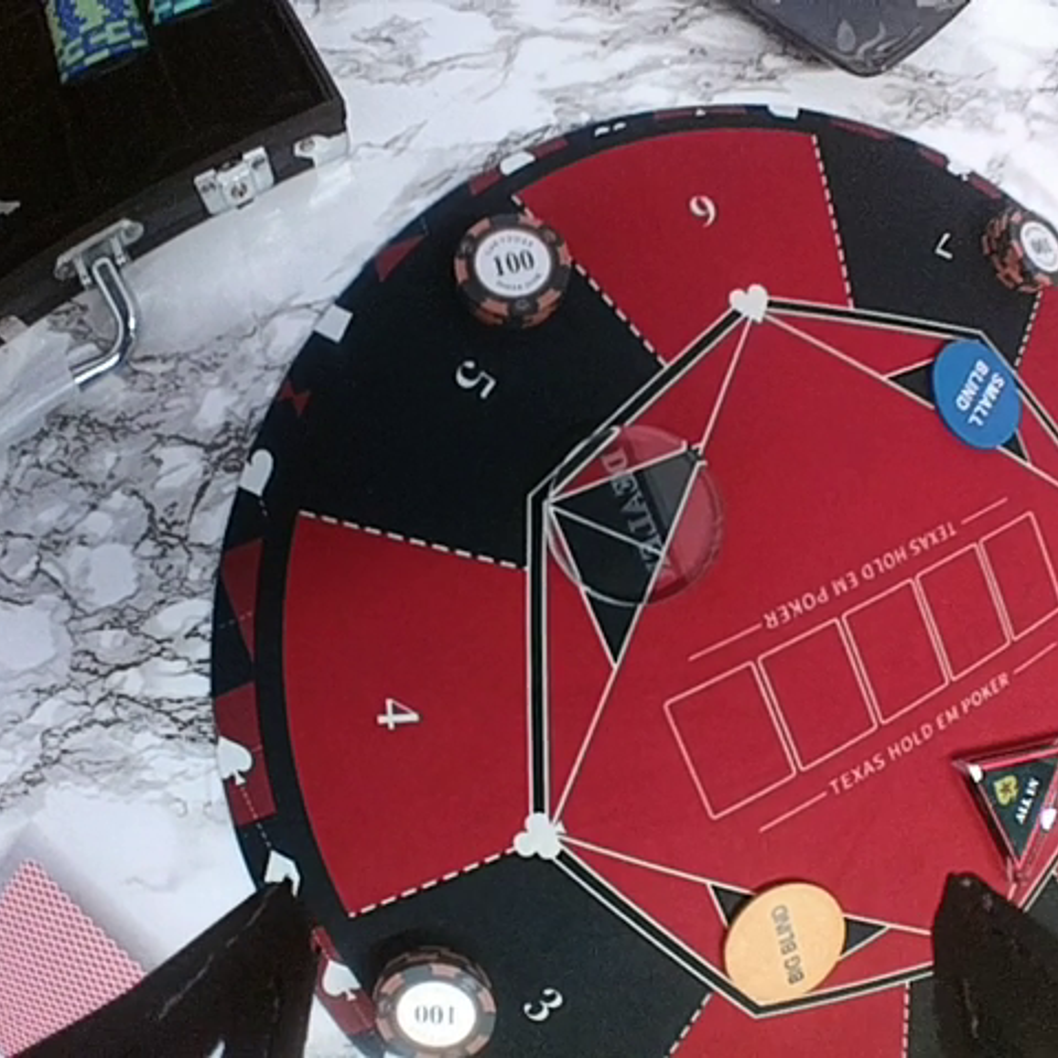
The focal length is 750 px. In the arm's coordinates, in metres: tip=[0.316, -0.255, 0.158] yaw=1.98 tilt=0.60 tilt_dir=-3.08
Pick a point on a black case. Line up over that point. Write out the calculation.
Black case: at (111, 148)
Where the gripper would land: (519, 765)
Gap right in the image ≈ -0.161 m
Gap up in the image ≈ 0.217 m
Image right, in the arm's axes = (cos(yaw), sin(yaw)) = (cos(1.98), sin(1.98)) = (-0.398, 0.917)
Image up, in the arm's axes = (-sin(yaw), cos(yaw)) = (-0.917, -0.398)
Move = gap right × image right + gap up × image up = -0.161 × (-0.398, 0.917) + 0.217 × (-0.917, -0.398) = (-0.135, -0.234) m
Goal = tip + move = (0.316, -0.255) + (-0.135, -0.234) = (0.181, -0.489) m
Distance to move = √((-0.135)² + (-0.234)²) = 0.270 m
Already lined up (within 0.02 m)? 0.270 ≥ 0.02, so no
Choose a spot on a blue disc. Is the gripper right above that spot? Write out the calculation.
Blue disc: at (975, 384)
Where the gripper would land: (519, 765)
Gap right in the image ≈ 0.191 m
Gap up in the image ≈ 0.143 m
Image right, in the arm's axes = (cos(yaw), sin(yaw)) = (cos(1.98), sin(1.98)) = (-0.398, 0.917)
Image up, in the arm's axes = (-sin(yaw), cos(yaw)) = (-0.917, -0.398)
Move = gap right × image right + gap up × image up = 0.191 × (-0.398, 0.917) + 0.143 × (-0.917, -0.398) = (-0.207, 0.118) m
Goal = tip + move = (0.316, -0.255) + (-0.207, 0.118) = (0.109, -0.137) m
Distance to move = √((-0.207)² + 0.118²) = 0.238 m
Lined up (within 0.02 m)? 0.238 ≥ 0.02, so no
